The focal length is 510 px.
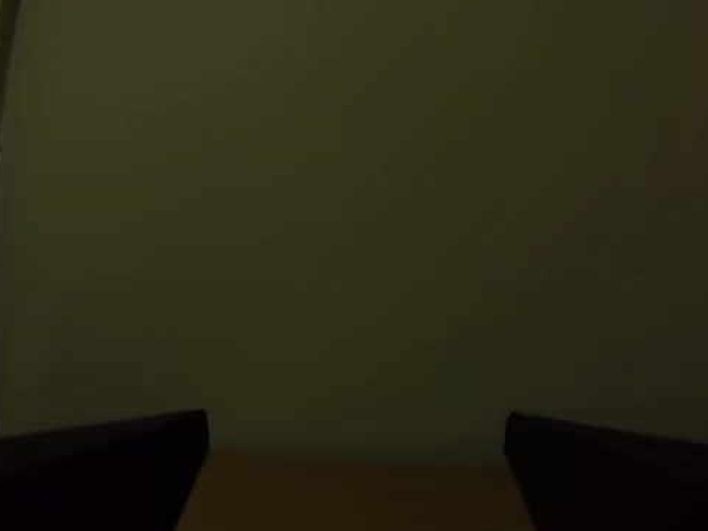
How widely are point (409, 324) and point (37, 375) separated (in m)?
0.53

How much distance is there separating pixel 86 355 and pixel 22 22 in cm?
55.2

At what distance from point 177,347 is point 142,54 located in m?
0.40

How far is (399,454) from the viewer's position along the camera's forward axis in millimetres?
572

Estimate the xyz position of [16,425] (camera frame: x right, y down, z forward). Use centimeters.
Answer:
(-51.9, 23.7, 62.0)

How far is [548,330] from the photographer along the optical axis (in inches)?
22.07

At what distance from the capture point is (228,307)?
0.59 meters

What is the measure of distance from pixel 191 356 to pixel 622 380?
0.54 metres

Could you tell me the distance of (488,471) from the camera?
521mm

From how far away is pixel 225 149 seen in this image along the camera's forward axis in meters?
0.59

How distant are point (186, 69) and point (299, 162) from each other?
205 millimetres

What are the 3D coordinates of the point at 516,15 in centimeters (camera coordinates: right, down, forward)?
(20.3, -32.1, 56.1)

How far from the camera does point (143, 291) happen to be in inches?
23.47

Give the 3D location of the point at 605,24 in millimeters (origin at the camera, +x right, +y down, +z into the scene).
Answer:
(328, -324, 552)

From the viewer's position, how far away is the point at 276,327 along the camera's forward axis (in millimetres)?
582

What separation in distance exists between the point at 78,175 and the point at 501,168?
21.45 inches

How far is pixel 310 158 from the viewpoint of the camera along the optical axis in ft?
1.91

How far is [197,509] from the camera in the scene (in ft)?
1.36
